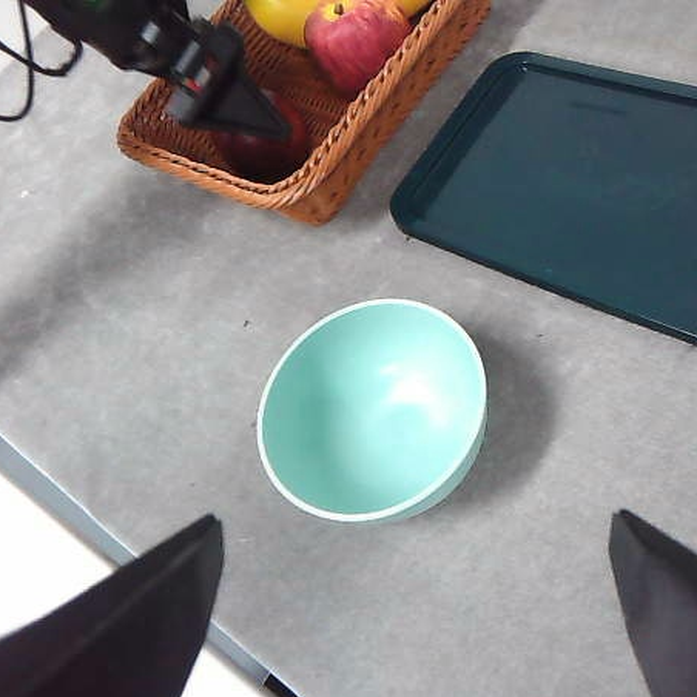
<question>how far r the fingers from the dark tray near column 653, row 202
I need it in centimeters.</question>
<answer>34.0 cm</answer>
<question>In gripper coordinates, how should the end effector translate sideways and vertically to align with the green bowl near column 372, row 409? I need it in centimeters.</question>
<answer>left 2.5 cm, down 9.3 cm</answer>
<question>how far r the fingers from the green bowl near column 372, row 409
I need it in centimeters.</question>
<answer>27.4 cm</answer>
